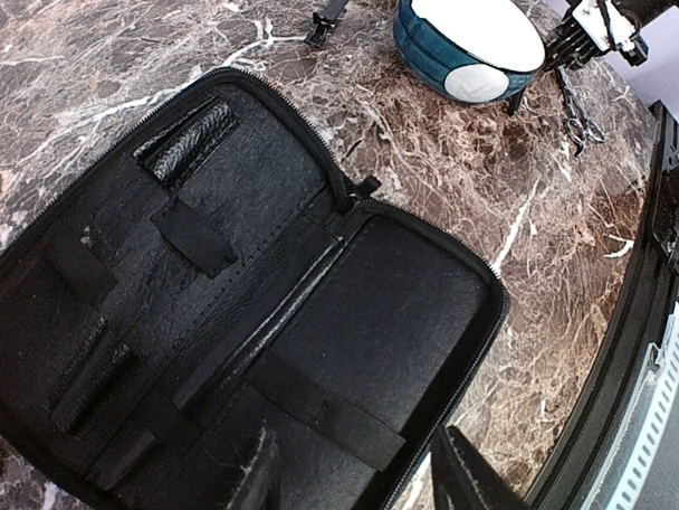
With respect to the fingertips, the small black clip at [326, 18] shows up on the left side of the frame.
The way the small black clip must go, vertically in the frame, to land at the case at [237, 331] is down.
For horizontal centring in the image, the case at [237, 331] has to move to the right.
